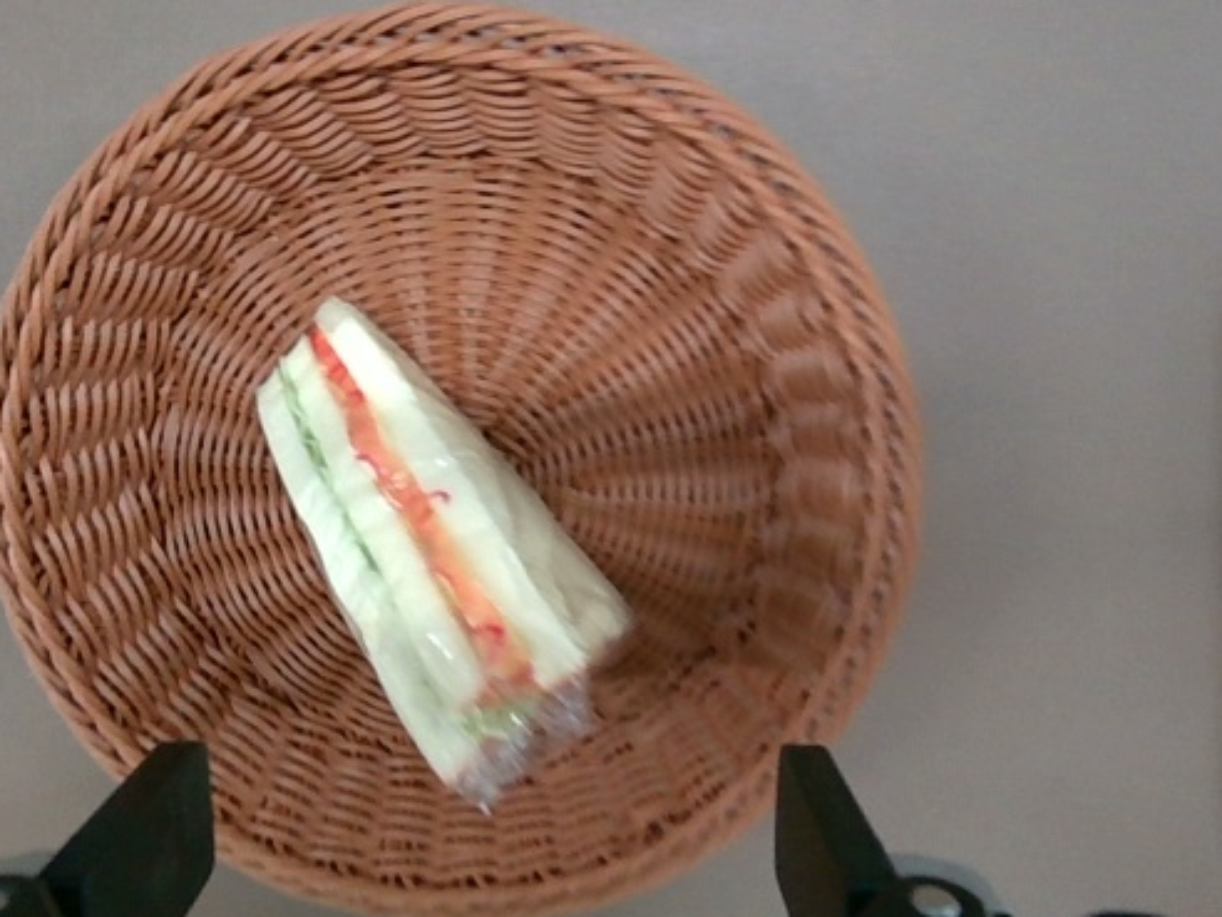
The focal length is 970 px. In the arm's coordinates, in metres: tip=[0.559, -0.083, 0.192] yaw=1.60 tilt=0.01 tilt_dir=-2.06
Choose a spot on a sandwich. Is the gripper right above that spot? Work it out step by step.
Sandwich: at (433, 550)
Spot straight below the gripper: (524, 613)
Error right in the picture ≈ -0.025 m
Error up in the picture ≈ 0.012 m
Picture right, in the arm's axes = (cos(yaw), sin(yaw)) = (cos(1.60), sin(1.60)) = (-0.029, 1.000)
Picture up, in the arm's axes = (-sin(yaw), cos(yaw)) = (-1.000, -0.029)
Move = error right · picture right + error up · picture up = -0.025 · (-0.029, 1.000) + 0.012 · (-1.000, -0.029) = (-0.011, -0.025) m
Target = tip + move = (0.559, -0.083) + (-0.011, -0.025) = (0.548, -0.108) m
Length of the move = √((-0.011)² + (-0.025)²) = 0.027 m
Lined up (within 0.02 m)? 0.027 ≥ 0.02, so no
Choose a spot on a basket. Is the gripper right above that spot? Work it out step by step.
Basket: at (145, 316)
Spot straight below the gripper: (524, 613)
Error right in the picture ≈ -0.130 m
Error up in the picture ≈ 0.073 m
Picture right, in the arm's axes = (cos(yaw), sin(yaw)) = (cos(1.60), sin(1.60)) = (-0.029, 1.000)
Picture up, in the arm's axes = (-sin(yaw), cos(yaw)) = (-1.000, -0.029)
Move = error right · picture right + error up · picture up = -0.130 · (-0.029, 1.000) + 0.073 · (-1.000, -0.029) = (-0.069, -0.132) m
Target = tip + move = (0.559, -0.083) + (-0.069, -0.132) = (0.490, -0.215) m
Length of the move = √((-0.069)² + (-0.132)²) = 0.149 m
Lined up (within 0.02 m)? 0.149 ≥ 0.02, so no
